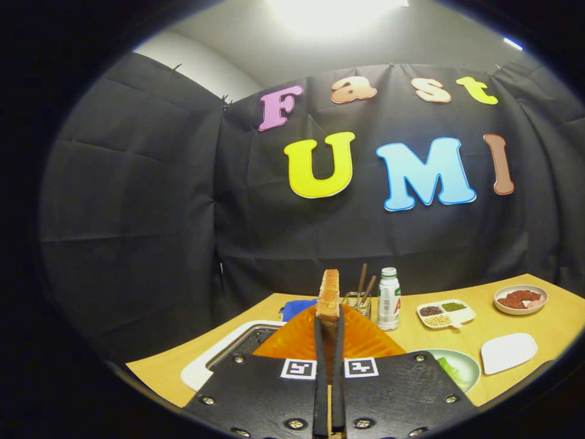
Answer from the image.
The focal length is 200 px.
**How much larger is the depth of the white bottle @ <389, 300> than that of the white toaster @ <221, 353>? No need to be exact. Tell me briefly.**
22 cm behind.

**the camera and the point at <214, 190> more than 200 cm apart? Answer yes or no.**
No.

**Where along the depth axis is the point at <452, 109>, counting from the camera? No need to be exact. Tell me briefly.**
52 cm.

**quick q: the point at <384, 279> under 90 cm from the cam? Answer yes or no.**
Yes.

**Range to the point at <481, 231>? No need to be exact. Tell me briefly.**
Maybe 49 cm.

**Is the separation between the point at <348, 224> and the camera under 120 cm? Answer yes or no.**
Yes.

**How far does the point at <365, 100> lie from the point of view of this shot? No need to be exact. Tell me briefly.**
The depth is 72 cm.

**Say the depth of the point at <194, 202>. No need to be exact. Tell me briefly.**
I'd estimate 94 cm.

